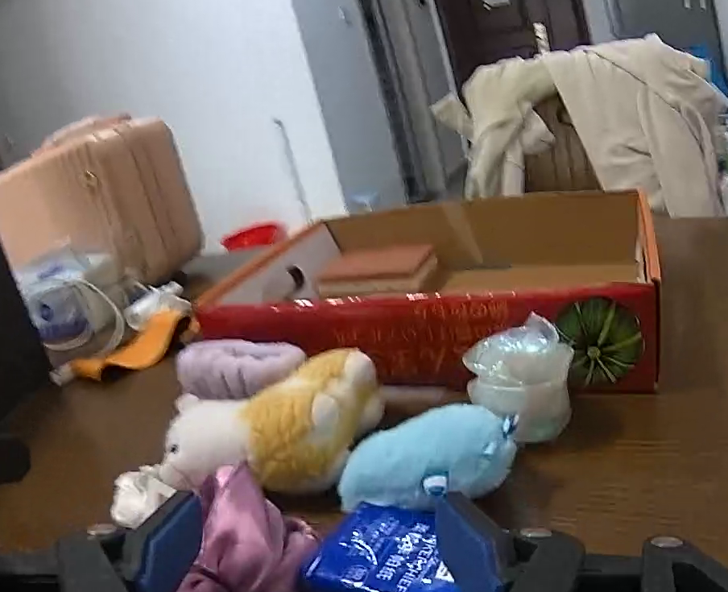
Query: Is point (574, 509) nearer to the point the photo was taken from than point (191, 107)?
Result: Yes.
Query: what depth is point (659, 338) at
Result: 1.0 feet.
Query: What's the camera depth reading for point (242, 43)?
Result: 9.4 feet.
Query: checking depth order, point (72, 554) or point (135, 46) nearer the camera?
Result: Point (72, 554).
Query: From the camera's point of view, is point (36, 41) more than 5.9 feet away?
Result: Yes.
